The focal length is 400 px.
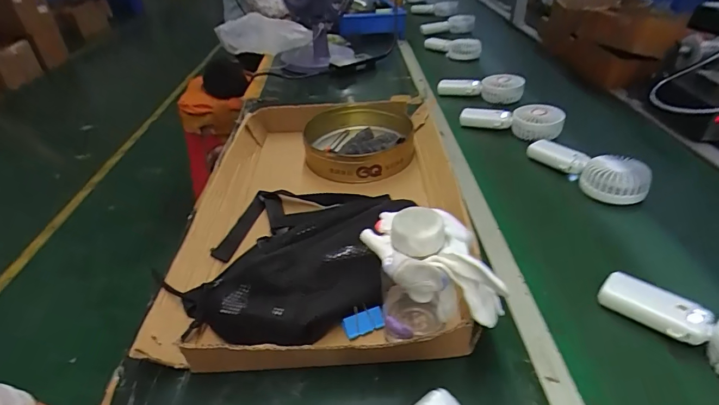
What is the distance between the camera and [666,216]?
0.562 meters

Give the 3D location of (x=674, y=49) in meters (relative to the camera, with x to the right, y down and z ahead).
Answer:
(0.621, -0.301, 0.794)

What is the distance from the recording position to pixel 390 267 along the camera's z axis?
32.3cm

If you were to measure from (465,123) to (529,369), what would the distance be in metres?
0.531

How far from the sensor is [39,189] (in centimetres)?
169.4

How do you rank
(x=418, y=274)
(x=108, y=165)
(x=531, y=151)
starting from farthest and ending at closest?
(x=108, y=165) > (x=531, y=151) > (x=418, y=274)

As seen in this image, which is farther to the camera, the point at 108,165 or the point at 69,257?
the point at 108,165

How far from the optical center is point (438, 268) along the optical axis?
31.4 centimetres

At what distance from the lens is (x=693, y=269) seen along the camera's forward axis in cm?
53.4

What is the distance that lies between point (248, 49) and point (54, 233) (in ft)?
3.594

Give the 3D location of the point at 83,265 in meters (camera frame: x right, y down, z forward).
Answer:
(-1.010, 0.232, 1.474)

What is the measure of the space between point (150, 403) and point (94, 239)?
4.717 ft

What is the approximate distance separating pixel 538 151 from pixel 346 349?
0.495 m

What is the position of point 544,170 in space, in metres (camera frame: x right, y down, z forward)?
(0.317, -0.056, 0.692)

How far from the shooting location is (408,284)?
0.317 m

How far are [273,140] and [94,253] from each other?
1161 millimetres

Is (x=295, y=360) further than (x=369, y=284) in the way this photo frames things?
No

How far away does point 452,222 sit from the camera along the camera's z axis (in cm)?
34.0

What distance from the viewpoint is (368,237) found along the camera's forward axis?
35.1 cm

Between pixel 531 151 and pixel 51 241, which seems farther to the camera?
pixel 51 241

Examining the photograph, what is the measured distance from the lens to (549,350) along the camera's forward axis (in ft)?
1.318

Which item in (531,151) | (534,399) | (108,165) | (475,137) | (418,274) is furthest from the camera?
(108,165)

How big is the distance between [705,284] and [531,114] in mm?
379
